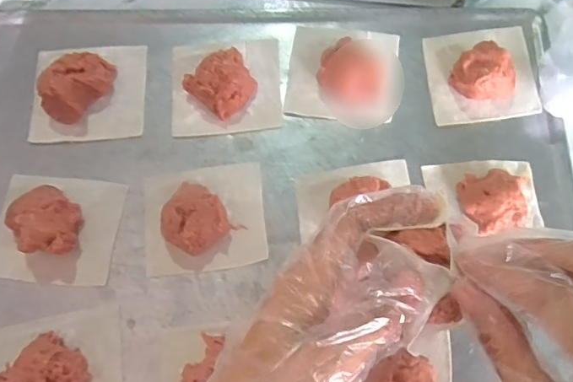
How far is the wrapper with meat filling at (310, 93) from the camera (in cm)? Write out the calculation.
Endpoints: (290, 57), (396, 57)
True size ~ 8.2 cm
Size in pixels = 396 - 290 = 106 px
Focal length ~ 470 px
Depth = focal length * true size / size in pixels = 470 * 8.2 / 106 = 36.4 cm
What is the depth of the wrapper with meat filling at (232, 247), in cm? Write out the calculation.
Endpoints: (145, 219), (264, 219)
True size ~ 8.4 cm
Size in pixels = 264 - 145 = 119 px
Depth = focal length * true size / size in pixels = 470 * 8.4 / 119 = 33.2 cm
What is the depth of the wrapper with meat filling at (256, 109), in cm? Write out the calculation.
Endpoints: (172, 87), (279, 87)
True size ~ 8.2 cm
Size in pixels = 279 - 172 = 107 px
Depth = focal length * true size / size in pixels = 470 * 8.2 / 107 = 36.0 cm
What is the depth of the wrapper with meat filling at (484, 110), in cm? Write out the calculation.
Endpoints: (428, 86), (532, 70)
True size ~ 8.1 cm
Size in pixels = sqrt((532 - 428)**2 + (86 - 70)**2) = 105 px
Depth = focal length * true size / size in pixels = 470 * 8.1 / 105 = 36.3 cm
